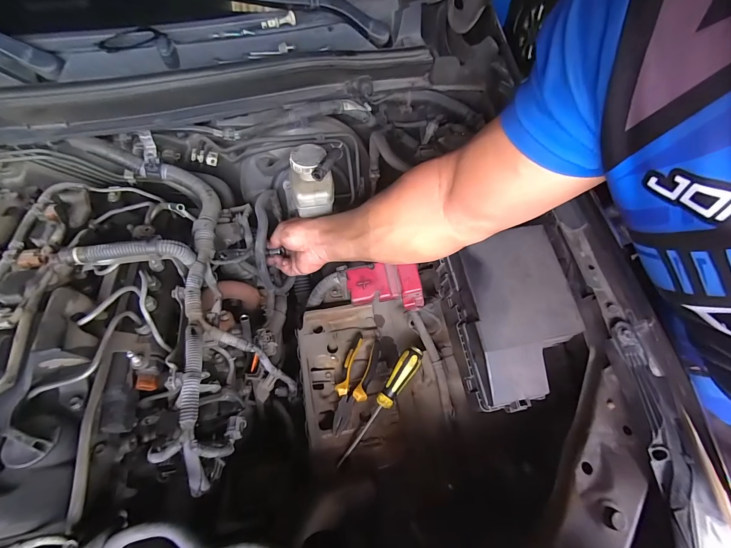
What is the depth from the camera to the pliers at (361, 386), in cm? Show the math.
Edge pixels: (362, 339), (334, 436)
Actual size parallel to the image plane ≈ 17.6 cm
Size in the image = √((362 − 334)² + (436 − 339)²) = 101 px
Focal length ≈ 330 px
Depth = focal length × actual size ÷ size in the image = 330 × 17.6 ÷ 101 = 57.5 cm
